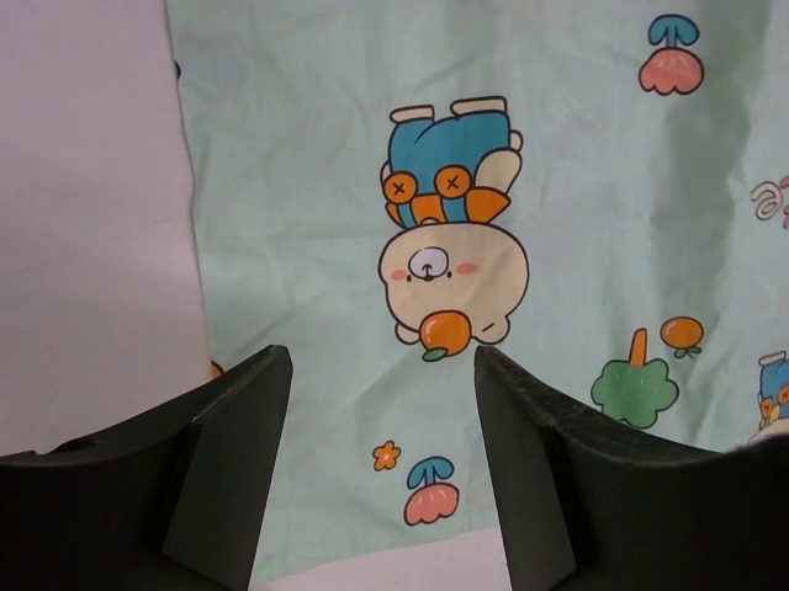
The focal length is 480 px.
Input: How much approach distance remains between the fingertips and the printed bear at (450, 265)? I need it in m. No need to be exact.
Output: roughly 0.08 metres
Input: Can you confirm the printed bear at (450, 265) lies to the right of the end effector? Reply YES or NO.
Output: YES
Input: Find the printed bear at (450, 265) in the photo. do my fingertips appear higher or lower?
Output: lower
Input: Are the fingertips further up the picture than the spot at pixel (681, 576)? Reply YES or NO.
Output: YES
